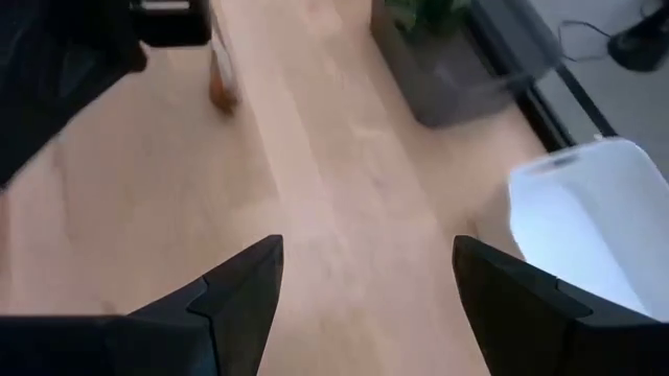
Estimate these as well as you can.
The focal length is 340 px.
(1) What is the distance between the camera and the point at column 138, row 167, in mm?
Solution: Close to 331 mm.
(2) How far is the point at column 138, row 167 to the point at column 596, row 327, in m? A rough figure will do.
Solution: Looks like 0.37 m.
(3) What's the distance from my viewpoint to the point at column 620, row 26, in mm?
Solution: Roughly 1755 mm from the viewpoint.
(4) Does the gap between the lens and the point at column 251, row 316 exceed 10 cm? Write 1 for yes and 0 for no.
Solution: 0
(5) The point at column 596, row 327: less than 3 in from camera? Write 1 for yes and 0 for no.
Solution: 1
